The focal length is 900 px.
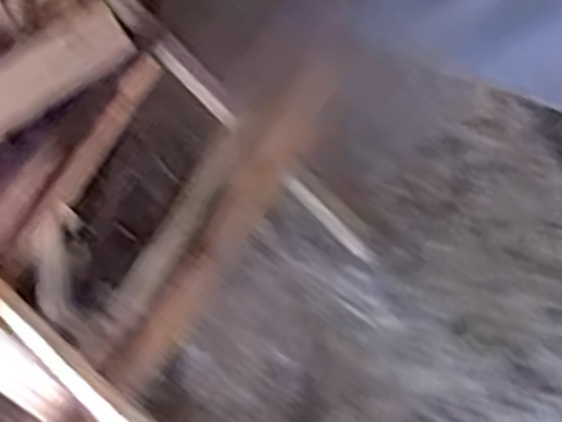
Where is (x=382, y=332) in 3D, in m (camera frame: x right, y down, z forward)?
(0.103, 0.121, 0.932)

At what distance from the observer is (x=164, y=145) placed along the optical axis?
95.2 cm

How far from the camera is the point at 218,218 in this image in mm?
875

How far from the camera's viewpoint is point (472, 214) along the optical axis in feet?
3.127

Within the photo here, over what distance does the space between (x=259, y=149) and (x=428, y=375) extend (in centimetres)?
28.2

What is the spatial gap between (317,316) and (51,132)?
0.323 metres

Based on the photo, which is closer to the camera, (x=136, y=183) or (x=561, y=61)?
(x=561, y=61)

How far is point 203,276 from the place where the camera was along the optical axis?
0.870m

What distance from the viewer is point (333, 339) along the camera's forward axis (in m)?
0.930

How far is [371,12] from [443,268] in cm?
40.0

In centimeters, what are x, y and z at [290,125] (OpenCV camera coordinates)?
(1.0, -8.7, 90.8)

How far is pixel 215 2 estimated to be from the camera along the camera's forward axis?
2.935 feet

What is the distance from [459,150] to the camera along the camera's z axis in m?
0.963

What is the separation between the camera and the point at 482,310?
3.071ft

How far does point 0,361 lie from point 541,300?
0.528 m

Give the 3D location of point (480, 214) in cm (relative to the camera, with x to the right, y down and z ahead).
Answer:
(20.9, 0.3, 95.2)

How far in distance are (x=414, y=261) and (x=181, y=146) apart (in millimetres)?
271

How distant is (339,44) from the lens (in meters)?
0.924

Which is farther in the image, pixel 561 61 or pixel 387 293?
pixel 387 293

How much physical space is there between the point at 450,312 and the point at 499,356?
63 mm
